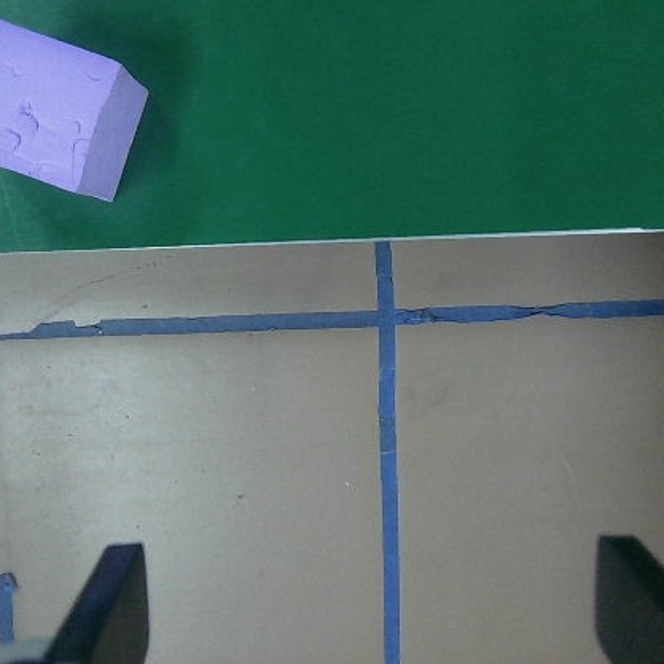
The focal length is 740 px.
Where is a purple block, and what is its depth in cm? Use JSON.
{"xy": [46, 110], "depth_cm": 32.5}
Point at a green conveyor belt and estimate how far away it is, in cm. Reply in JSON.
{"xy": [581, 78], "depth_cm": 37.3}
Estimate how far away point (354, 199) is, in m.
0.38
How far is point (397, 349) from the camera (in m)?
0.46
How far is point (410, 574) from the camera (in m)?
0.47
